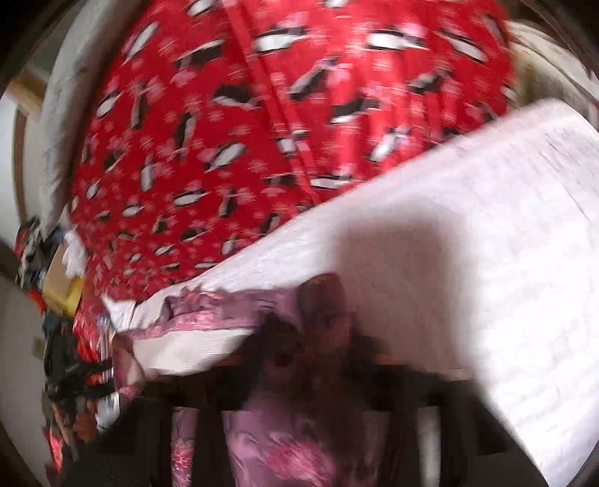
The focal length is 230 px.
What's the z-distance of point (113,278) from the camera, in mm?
439 mm
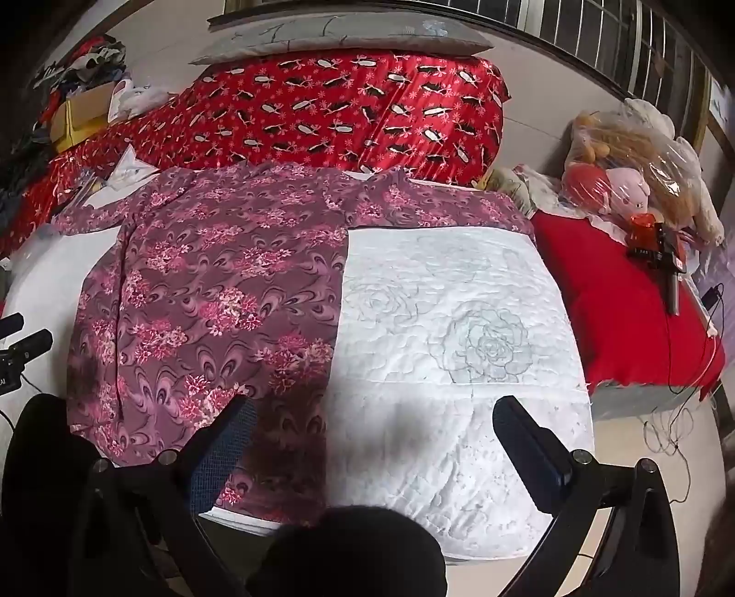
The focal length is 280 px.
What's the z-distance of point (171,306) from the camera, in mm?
271 mm
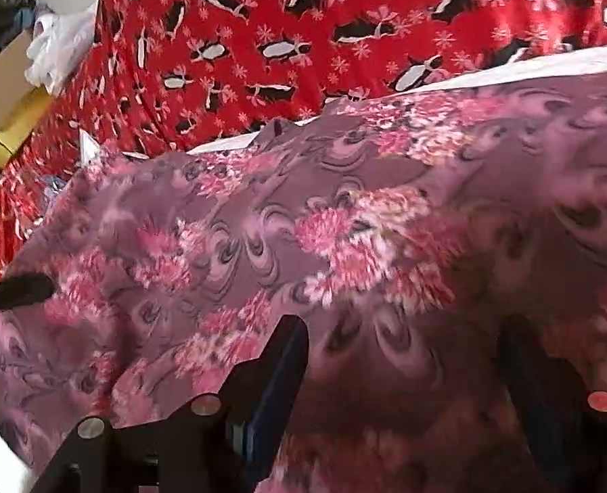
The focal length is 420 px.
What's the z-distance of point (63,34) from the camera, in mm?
543 mm
